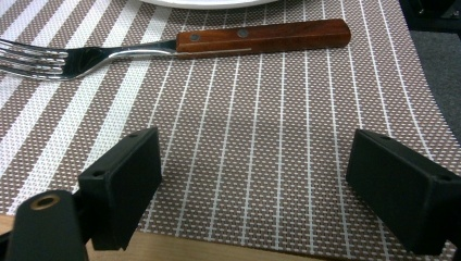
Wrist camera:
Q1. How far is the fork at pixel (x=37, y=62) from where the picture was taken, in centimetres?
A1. 13.3 cm

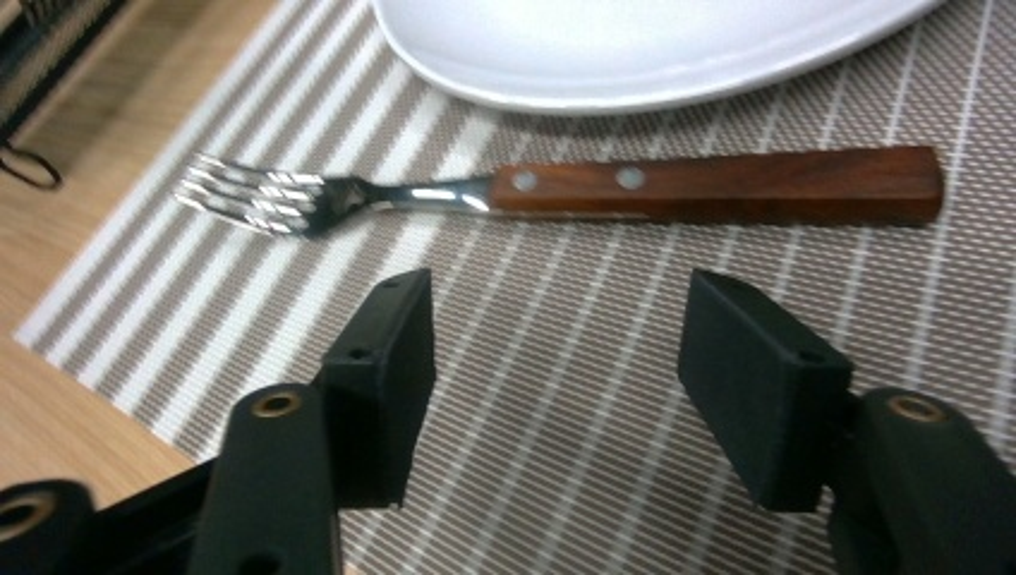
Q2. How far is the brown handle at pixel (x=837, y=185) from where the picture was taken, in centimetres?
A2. 10.7 cm

